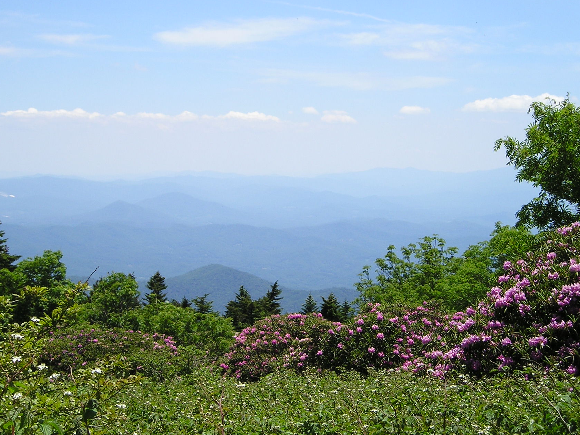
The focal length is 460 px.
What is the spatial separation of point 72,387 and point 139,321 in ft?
65.3

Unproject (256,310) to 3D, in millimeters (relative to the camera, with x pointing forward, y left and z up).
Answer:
(38768, 2843, -7910)

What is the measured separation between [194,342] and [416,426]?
17.8 m

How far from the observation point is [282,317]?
12938 millimetres

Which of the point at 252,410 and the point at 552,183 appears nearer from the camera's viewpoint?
the point at 252,410

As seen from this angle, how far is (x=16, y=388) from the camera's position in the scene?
3389mm

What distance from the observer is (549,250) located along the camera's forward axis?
775 centimetres

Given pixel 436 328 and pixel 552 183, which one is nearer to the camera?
pixel 436 328

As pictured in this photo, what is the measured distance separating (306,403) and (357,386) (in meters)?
1.20

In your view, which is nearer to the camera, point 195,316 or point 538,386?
point 538,386

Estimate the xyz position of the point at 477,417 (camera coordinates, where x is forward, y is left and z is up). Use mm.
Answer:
(4168, -1683, -1803)

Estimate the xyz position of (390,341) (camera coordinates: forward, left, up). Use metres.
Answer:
(10.14, -2.19, -2.73)

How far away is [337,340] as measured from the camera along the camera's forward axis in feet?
34.9

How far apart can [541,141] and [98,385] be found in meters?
13.1

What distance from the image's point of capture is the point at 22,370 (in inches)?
129

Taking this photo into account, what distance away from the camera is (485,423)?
160 inches

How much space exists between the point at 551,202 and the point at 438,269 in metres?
16.4

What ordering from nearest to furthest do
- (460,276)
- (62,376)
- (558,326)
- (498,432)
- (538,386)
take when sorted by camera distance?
(498,432)
(538,386)
(558,326)
(62,376)
(460,276)

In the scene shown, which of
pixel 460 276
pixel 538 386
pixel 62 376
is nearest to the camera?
pixel 538 386

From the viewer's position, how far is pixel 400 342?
10024 mm

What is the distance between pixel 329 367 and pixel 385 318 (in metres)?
1.71

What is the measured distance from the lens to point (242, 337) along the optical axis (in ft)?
42.3

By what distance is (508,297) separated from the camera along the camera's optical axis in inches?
282
